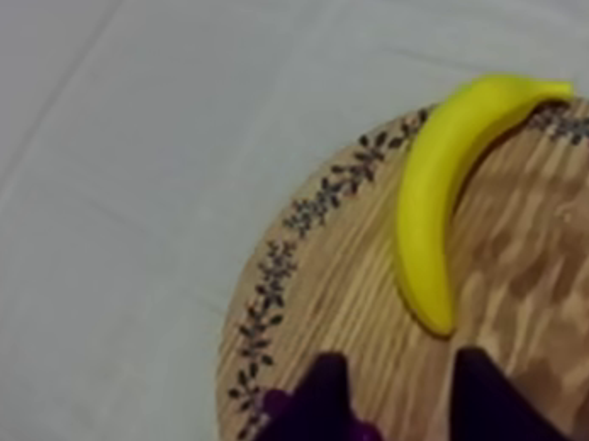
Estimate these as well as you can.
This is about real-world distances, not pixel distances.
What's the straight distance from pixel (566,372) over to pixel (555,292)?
Roughly 44 mm
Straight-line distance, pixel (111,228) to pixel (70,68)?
Roughly 198 mm
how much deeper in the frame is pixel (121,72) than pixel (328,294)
Roughly 180 mm
